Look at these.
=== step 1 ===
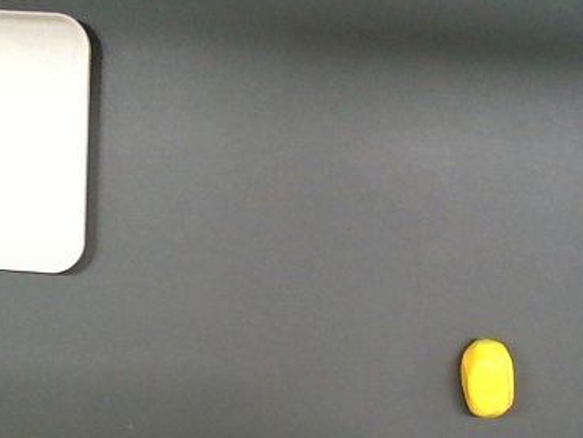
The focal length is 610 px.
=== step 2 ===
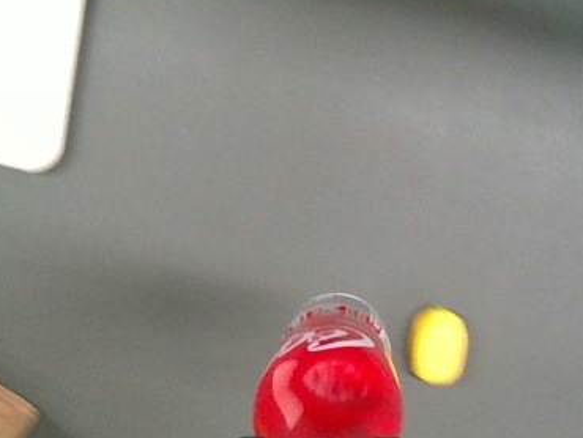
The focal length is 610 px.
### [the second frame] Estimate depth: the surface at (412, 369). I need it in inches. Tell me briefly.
Maybe 25.2 inches.

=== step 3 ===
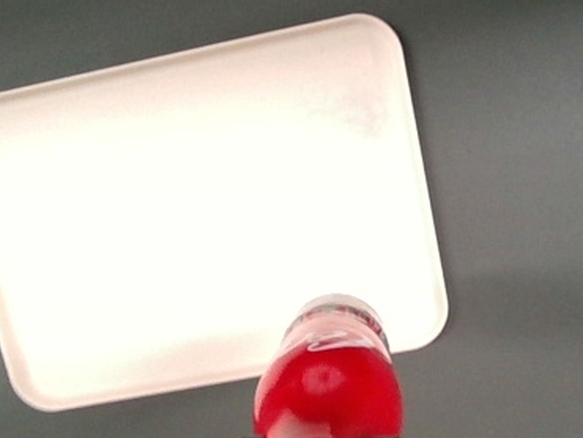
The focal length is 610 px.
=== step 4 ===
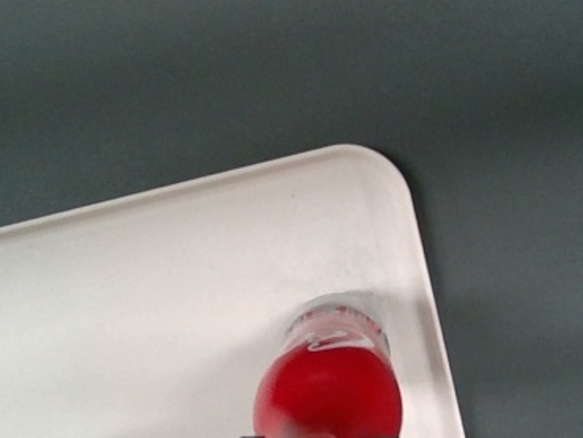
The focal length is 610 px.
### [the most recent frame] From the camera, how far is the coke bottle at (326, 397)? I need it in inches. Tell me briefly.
I'd estimate 6.7 inches.

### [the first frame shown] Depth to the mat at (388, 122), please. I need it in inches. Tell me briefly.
It's 24.4 inches away.

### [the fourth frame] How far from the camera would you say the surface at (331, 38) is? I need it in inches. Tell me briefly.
Approximately 12.6 inches.

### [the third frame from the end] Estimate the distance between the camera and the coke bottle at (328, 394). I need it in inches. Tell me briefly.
Roughly 6.8 inches.

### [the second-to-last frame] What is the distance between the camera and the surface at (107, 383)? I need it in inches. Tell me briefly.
That's 20.8 inches.

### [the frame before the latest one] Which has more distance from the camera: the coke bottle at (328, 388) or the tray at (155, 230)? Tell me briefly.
That's the tray.

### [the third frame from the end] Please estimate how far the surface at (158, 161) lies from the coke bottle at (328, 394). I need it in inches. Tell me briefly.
That's roughly 19.9 inches.

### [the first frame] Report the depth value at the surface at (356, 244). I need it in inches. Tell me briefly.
24.6 inches, roughly.

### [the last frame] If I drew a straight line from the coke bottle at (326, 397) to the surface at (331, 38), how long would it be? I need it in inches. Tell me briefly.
Roughly 8.2 inches in a straight line.

